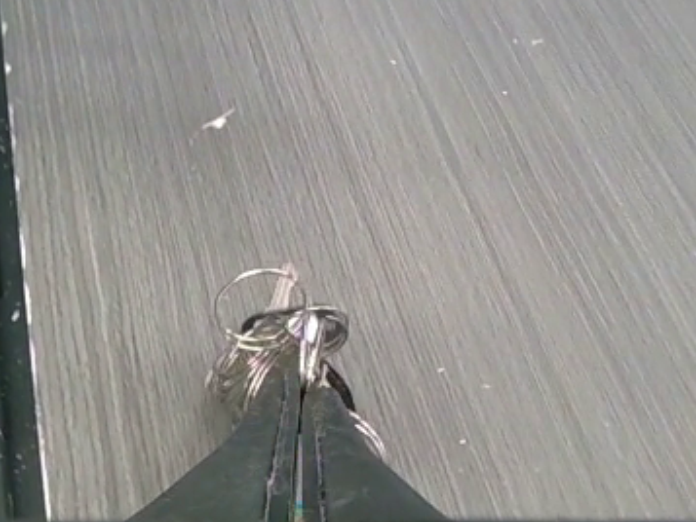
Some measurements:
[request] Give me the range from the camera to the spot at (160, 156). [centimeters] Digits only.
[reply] 36.4
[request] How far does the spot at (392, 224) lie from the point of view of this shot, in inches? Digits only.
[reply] 15.2
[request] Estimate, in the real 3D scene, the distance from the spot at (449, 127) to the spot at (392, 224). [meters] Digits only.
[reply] 0.087
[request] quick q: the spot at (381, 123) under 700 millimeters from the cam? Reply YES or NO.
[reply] YES
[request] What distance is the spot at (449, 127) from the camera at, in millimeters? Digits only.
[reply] 441
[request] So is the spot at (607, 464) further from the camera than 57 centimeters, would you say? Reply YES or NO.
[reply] NO
